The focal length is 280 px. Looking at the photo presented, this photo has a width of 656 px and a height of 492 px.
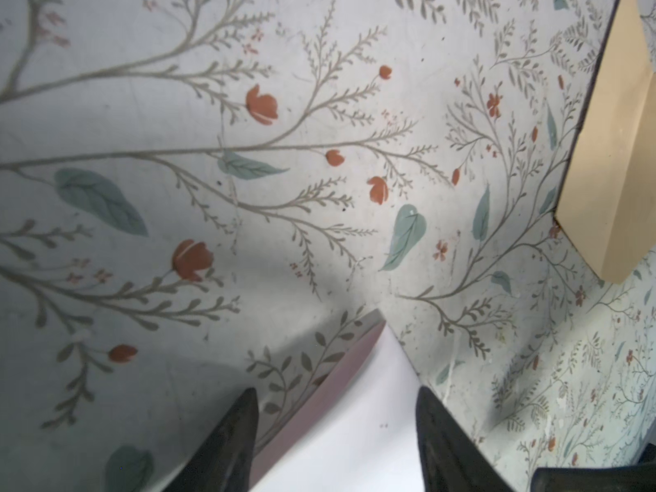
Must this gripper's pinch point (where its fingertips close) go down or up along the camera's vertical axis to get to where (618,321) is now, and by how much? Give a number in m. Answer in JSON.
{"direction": "down", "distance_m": 0.021}

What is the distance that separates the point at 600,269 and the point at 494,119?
19.6 centimetres

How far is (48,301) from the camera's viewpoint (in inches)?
2.89

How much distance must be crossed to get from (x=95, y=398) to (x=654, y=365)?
1.889 feet

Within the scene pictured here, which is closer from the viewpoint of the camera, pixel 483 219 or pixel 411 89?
pixel 411 89

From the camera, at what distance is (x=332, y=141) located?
0.358ft

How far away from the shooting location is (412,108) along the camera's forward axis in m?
0.13

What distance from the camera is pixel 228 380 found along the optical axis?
0.315 feet

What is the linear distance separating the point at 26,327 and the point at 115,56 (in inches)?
2.75

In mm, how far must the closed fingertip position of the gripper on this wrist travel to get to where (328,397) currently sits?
18

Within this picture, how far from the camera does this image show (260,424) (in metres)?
0.10

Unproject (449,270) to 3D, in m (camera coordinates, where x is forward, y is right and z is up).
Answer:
(0.146, 0.066, -0.012)

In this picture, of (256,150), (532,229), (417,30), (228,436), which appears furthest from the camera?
(532,229)

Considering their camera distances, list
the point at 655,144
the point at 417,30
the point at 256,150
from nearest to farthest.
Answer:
1. the point at 256,150
2. the point at 417,30
3. the point at 655,144

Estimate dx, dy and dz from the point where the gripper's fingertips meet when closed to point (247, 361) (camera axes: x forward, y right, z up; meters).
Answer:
(0.005, -0.030, 0.013)

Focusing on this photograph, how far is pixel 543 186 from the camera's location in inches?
7.39

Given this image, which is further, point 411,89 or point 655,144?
point 655,144

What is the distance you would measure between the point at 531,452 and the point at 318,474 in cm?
19.5

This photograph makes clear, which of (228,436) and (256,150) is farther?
(256,150)

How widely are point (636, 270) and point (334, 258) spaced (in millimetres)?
383

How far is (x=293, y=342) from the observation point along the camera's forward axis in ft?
0.35

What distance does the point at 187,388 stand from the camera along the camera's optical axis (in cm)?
9.0

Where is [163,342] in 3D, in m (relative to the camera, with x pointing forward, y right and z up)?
(0.086, -0.050, -0.028)

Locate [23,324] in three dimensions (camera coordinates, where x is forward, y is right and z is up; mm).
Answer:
(71, -76, -18)

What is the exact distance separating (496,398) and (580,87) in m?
0.23

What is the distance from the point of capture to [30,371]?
73 millimetres

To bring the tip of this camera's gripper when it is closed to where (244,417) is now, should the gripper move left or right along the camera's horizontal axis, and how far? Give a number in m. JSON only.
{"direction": "left", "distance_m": 0.026}
